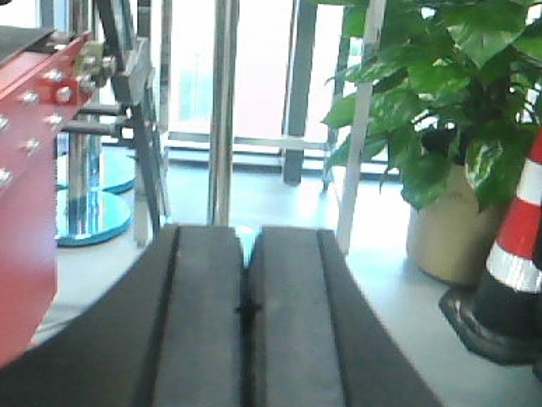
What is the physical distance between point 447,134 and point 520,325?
476mm

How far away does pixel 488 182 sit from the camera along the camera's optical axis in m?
1.570

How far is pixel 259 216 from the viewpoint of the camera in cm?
217.7

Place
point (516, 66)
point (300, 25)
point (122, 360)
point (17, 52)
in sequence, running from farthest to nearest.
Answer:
point (300, 25) → point (516, 66) → point (17, 52) → point (122, 360)

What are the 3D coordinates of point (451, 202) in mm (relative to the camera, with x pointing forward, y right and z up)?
(1771, 453, 7)

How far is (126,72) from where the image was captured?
0.973m

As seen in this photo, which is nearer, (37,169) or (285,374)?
(285,374)

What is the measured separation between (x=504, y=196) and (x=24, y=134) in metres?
1.181

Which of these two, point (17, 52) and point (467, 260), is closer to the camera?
point (17, 52)

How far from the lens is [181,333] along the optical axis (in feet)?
0.285

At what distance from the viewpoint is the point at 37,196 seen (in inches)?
30.56

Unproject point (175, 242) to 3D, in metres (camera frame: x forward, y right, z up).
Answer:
(0.107, -0.015, -0.006)

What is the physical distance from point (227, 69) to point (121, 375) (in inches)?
61.91

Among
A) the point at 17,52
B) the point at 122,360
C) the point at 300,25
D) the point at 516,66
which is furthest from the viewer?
the point at 300,25

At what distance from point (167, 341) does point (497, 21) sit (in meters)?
1.488

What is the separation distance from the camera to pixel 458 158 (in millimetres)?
1713

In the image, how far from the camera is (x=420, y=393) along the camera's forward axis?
8.1 centimetres

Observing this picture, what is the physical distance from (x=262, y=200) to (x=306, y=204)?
143mm

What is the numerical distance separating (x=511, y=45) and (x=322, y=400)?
1456 mm

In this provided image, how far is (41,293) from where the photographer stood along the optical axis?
83.4 centimetres

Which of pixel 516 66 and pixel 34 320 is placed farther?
pixel 516 66

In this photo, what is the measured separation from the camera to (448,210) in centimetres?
178.4

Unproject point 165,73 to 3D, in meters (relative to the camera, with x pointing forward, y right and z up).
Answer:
(2.116, -0.328, 0.409)
